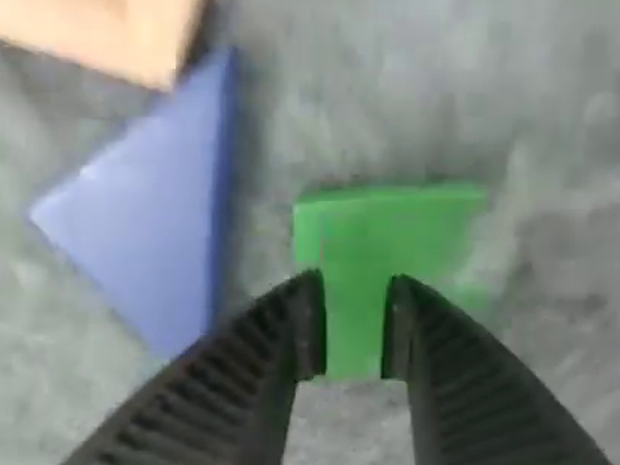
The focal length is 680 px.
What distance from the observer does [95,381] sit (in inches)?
5.81

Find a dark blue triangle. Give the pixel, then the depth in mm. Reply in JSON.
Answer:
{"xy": [150, 213], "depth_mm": 126}

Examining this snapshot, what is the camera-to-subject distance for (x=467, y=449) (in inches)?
3.43

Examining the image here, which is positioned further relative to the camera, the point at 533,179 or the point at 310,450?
the point at 310,450

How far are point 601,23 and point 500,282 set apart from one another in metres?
0.055

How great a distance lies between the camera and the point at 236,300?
14.2cm

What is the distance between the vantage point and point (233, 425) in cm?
9.2

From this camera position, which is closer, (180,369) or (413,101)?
(180,369)

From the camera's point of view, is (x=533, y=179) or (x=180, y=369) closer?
(x=180, y=369)

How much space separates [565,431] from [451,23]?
7.2 centimetres

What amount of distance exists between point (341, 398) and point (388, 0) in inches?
3.27

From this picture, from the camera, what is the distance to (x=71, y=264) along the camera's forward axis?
138 millimetres

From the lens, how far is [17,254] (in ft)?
0.451

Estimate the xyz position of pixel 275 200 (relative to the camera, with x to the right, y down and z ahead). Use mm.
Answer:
(-7, -6, 134)

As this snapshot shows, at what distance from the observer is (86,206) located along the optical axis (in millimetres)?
126

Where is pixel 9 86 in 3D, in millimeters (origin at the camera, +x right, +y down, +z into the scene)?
(-54, -27, 126)

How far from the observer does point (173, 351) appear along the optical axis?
137 mm

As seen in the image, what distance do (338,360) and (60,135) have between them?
6.9 cm
